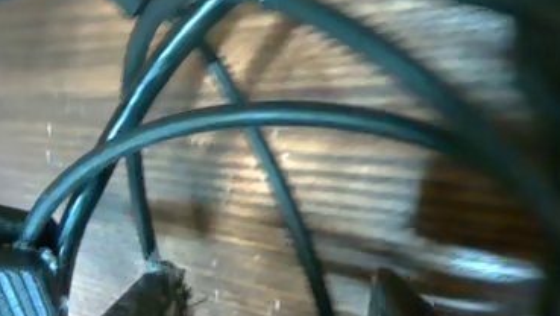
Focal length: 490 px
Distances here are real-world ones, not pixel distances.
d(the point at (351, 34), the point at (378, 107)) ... 1.8 centimeters
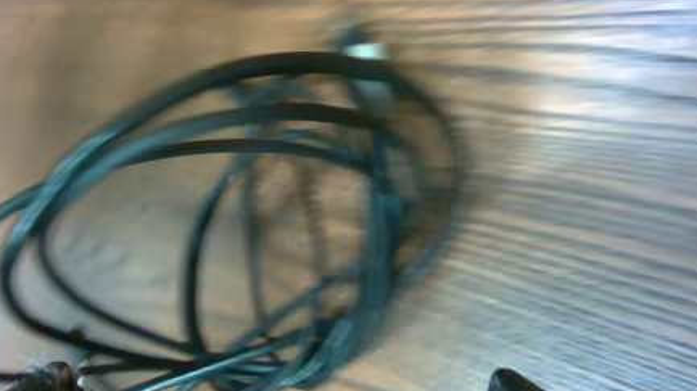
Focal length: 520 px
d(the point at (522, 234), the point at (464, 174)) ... 2.7 centimeters
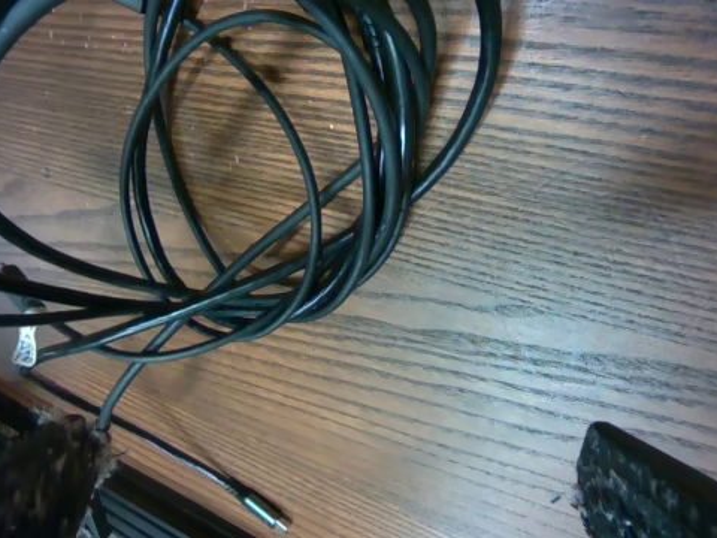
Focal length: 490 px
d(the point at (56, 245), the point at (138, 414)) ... 11.3 centimeters
